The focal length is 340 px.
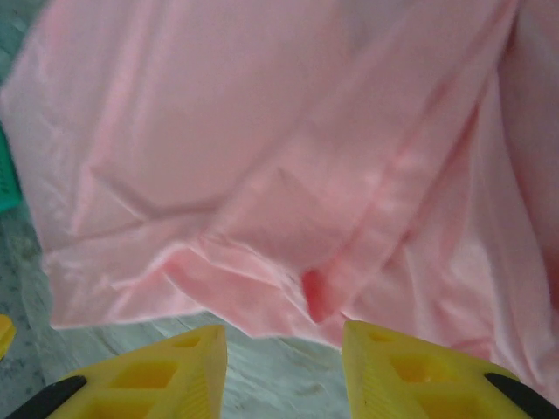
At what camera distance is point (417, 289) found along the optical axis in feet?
0.524

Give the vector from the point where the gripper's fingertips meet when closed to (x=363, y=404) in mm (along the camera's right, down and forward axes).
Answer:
(17, 7, -20)

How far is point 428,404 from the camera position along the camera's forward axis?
58 millimetres

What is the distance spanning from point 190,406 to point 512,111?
0.141 meters

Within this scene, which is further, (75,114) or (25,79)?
(25,79)

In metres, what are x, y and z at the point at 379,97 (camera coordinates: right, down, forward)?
(0.045, -0.051, 0.155)

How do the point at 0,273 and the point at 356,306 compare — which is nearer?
the point at 356,306

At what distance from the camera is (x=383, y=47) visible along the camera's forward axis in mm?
150

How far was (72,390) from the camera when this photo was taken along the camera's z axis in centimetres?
6.1

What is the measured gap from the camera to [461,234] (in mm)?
144

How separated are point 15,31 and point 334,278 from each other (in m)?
0.489

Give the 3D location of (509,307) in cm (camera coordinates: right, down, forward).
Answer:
(9.3, 4.0, 13.7)

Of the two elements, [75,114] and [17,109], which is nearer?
[75,114]

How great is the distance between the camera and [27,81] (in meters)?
0.416

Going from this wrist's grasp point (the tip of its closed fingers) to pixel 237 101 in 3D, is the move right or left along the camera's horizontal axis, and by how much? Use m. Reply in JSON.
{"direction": "left", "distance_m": 0.028}

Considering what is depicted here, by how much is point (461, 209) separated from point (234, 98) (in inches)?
5.60

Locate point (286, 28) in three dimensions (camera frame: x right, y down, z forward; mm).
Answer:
(3, -96, 178)

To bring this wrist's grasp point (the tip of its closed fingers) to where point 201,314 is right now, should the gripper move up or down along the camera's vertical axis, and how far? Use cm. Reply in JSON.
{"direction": "down", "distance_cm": 4.9}

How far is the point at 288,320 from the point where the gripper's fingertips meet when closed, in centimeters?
12.6

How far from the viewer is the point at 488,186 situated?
0.441 feet

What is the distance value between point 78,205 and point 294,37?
329mm

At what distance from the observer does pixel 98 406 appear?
5.8 cm

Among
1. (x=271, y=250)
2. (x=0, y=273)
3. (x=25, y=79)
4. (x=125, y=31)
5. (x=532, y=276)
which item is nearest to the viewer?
(x=532, y=276)

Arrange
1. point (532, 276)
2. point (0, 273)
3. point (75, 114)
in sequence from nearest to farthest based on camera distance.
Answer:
point (532, 276) → point (75, 114) → point (0, 273)

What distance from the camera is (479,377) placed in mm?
62

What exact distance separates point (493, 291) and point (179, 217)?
0.210 meters

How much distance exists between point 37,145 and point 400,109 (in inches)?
18.25
